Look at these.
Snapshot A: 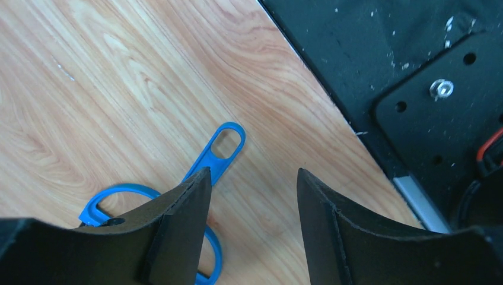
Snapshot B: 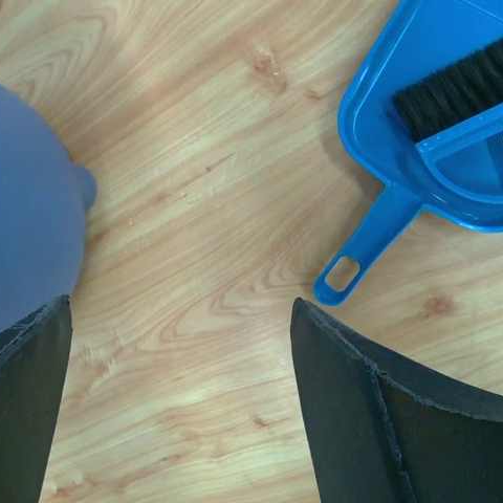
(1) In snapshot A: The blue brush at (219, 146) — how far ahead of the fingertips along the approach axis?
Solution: 0.9 inches
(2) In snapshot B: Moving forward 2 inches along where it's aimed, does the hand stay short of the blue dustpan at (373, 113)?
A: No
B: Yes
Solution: B: Yes
